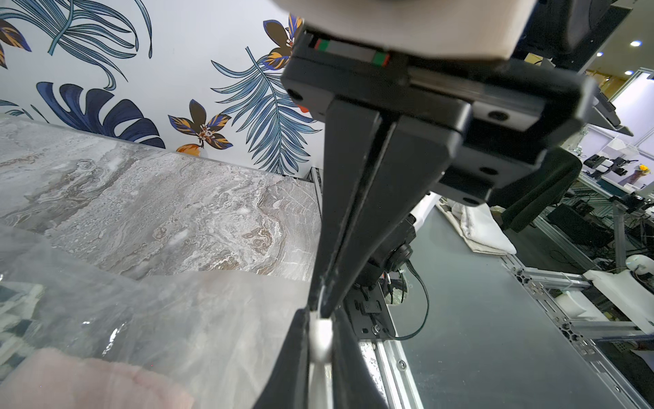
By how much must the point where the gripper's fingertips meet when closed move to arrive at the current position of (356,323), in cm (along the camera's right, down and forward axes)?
(4.9, 12.6, 23.7)

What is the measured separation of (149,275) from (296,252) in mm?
206

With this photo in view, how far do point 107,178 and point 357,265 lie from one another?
18.30 inches

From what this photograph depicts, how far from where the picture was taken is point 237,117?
0.522m

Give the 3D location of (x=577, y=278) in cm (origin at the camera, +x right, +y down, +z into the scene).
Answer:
(74.4, 23.2, 66.6)

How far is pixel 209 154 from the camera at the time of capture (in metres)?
0.564

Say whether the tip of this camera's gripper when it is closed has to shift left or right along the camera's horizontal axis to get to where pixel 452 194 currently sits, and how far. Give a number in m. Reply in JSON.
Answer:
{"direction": "right", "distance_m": 0.064}

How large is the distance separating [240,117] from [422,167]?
0.522 metres

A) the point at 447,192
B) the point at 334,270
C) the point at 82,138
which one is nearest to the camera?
the point at 334,270

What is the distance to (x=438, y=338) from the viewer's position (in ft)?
1.215

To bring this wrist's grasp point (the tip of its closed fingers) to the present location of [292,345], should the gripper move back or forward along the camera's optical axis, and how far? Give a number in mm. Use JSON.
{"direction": "back", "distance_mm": 21}

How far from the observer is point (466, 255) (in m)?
0.581

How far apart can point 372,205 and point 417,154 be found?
2.2 centimetres

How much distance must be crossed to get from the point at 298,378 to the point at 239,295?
28.4 cm

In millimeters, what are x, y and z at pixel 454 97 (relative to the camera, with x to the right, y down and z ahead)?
(42, -28, 72)

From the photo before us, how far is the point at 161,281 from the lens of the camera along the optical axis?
289 mm

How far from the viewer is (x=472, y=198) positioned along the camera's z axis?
4.20 inches

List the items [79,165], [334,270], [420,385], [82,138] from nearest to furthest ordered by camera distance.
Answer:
[334,270] → [420,385] → [79,165] → [82,138]

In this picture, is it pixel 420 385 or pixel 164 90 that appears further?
pixel 164 90

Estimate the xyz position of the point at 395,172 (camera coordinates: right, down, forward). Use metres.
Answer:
(0.025, -0.007, 0.077)

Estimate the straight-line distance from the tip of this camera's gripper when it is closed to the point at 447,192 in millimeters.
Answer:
82

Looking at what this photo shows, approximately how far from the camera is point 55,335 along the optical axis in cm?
22.1

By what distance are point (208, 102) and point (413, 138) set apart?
53.2cm

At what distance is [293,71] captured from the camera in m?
0.089

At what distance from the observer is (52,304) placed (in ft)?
0.777

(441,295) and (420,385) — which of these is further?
(441,295)
